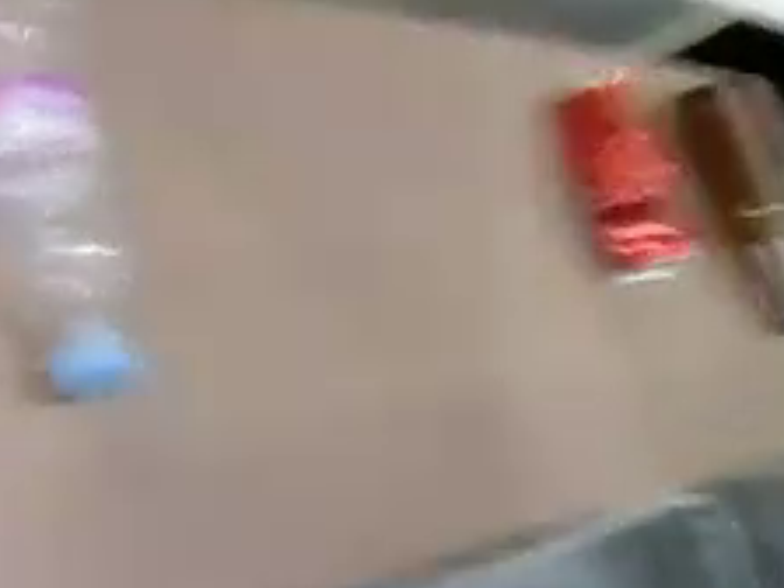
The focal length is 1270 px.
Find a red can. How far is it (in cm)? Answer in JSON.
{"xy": [624, 169], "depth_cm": 77.1}
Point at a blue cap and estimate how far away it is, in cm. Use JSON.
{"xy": [96, 362], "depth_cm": 46.6}
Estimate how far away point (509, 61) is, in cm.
78.5
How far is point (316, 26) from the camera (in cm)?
65.7
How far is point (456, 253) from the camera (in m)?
0.692
